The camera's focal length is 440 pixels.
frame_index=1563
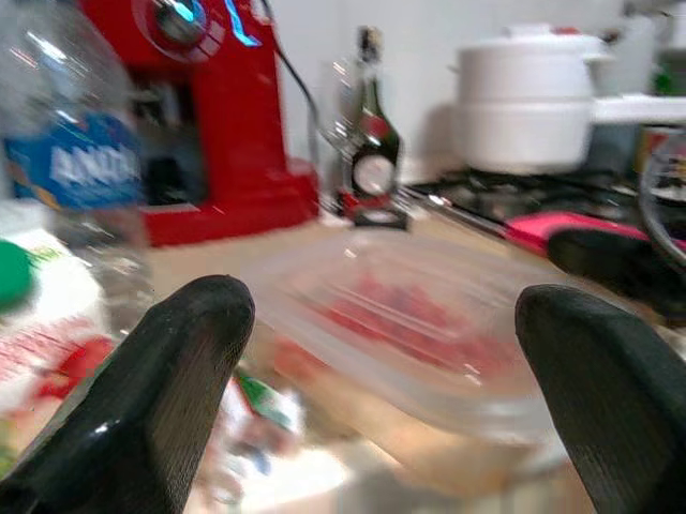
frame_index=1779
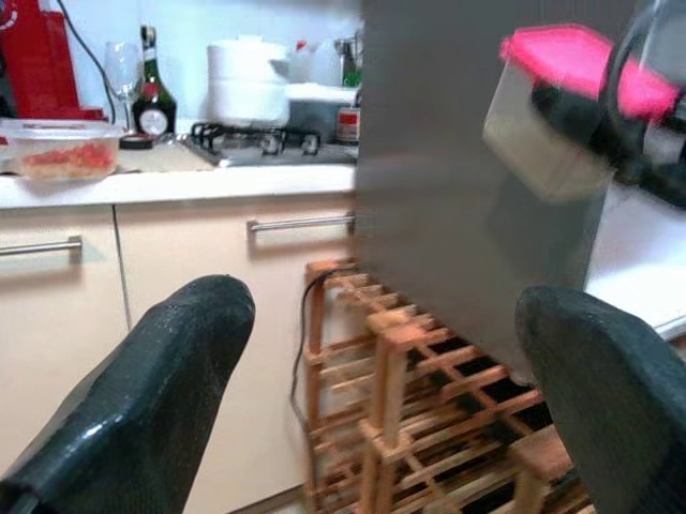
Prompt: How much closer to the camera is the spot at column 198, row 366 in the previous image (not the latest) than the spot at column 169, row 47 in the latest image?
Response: 984 millimetres

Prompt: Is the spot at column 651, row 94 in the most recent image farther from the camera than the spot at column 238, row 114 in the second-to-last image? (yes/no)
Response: no

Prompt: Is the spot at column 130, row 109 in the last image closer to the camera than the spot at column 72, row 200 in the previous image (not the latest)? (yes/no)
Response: no

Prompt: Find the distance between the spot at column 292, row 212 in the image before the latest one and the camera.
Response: 513 millimetres

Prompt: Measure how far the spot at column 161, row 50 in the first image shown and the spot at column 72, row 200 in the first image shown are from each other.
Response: 273 millimetres

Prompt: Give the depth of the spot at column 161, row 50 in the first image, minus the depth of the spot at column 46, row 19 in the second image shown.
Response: -388 millimetres

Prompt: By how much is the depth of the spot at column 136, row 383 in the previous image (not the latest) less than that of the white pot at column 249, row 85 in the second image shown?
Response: 881 millimetres

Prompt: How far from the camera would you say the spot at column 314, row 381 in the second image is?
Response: 860 millimetres

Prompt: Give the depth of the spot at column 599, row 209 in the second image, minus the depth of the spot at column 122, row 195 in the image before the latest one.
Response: 152 millimetres

